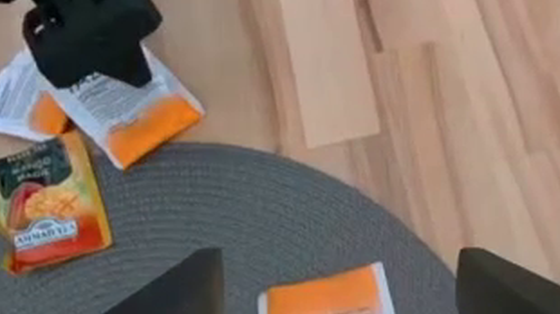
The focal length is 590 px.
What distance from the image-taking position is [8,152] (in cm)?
36.1

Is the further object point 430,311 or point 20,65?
point 20,65

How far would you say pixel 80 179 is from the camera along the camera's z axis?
0.336 metres

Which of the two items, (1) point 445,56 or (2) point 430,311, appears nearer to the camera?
(2) point 430,311

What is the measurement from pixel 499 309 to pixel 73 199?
0.285m

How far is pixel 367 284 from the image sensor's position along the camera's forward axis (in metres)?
0.281

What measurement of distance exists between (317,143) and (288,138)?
0.017 m

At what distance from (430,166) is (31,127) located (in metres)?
0.238

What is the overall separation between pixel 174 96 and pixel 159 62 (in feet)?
0.098

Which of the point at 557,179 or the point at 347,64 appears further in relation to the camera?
the point at 347,64

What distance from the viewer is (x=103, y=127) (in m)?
0.341

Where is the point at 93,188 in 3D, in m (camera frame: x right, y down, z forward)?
(-0.106, 0.018, 0.333)

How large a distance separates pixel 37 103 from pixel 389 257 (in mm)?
232

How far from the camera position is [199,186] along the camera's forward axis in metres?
0.325

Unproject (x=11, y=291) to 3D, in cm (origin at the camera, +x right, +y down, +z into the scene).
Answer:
(-14.7, 7.4, 31.9)

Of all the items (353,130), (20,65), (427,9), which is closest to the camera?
(353,130)

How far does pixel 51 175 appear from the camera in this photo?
0.338 m

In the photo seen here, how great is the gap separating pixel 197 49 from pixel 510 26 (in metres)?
0.186

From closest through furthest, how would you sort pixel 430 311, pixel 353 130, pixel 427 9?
pixel 430 311 → pixel 353 130 → pixel 427 9

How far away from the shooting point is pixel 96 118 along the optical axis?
0.343 metres

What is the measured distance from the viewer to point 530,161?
0.974 ft

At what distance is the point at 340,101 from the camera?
333 millimetres

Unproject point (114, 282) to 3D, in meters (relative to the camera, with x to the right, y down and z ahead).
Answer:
(-0.088, 0.067, 0.310)
